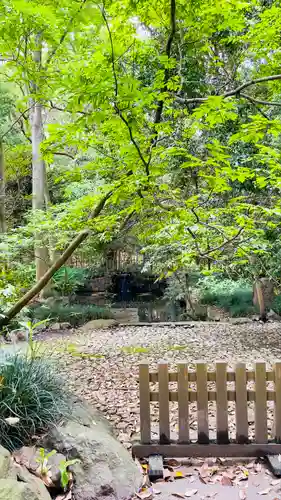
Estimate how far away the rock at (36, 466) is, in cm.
200.8
